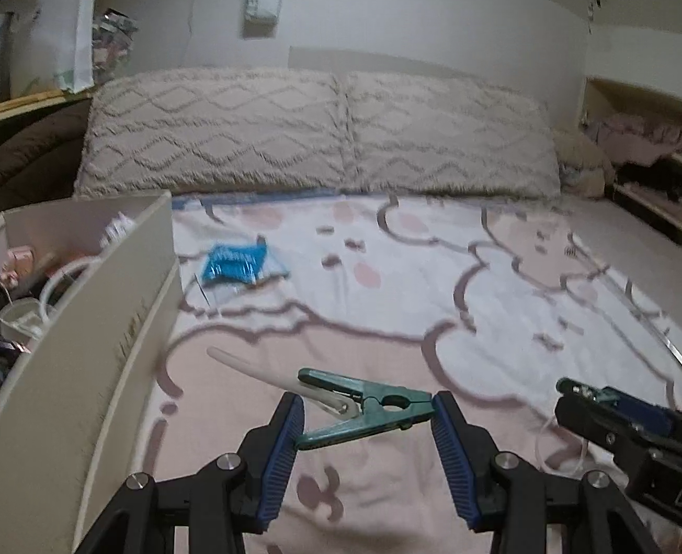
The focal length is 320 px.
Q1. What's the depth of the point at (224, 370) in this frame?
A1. 23.0 centimetres

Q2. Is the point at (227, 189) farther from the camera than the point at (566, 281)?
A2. yes

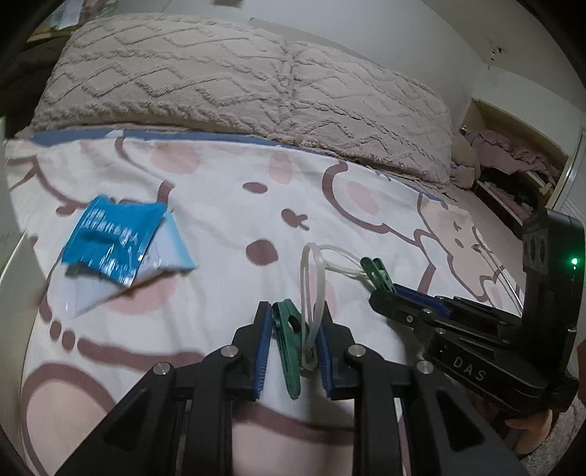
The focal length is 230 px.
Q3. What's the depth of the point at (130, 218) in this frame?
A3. 12.1 centimetres

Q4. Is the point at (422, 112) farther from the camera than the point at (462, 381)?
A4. yes

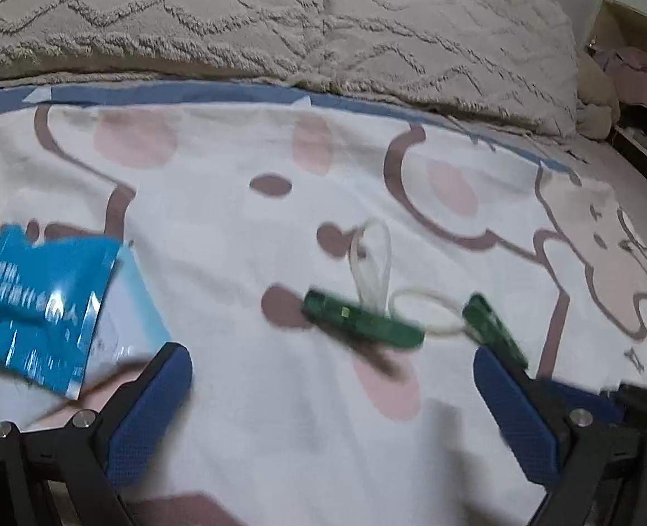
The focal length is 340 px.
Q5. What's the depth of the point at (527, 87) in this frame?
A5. 51.9 centimetres

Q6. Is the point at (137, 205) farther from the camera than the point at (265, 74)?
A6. no

